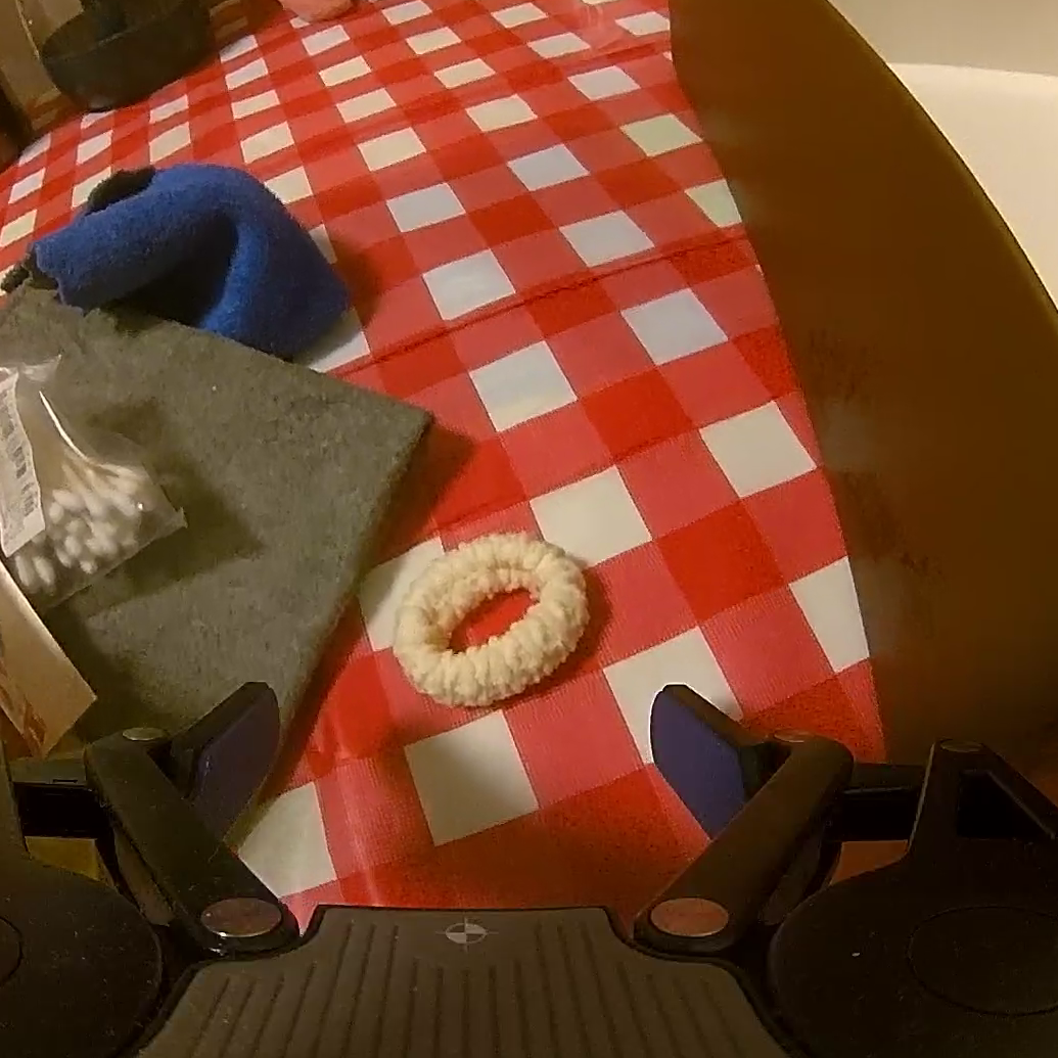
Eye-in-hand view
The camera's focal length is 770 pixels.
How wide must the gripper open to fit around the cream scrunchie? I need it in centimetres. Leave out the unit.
5.0
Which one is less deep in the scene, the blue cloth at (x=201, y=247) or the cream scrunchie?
cream scrunchie
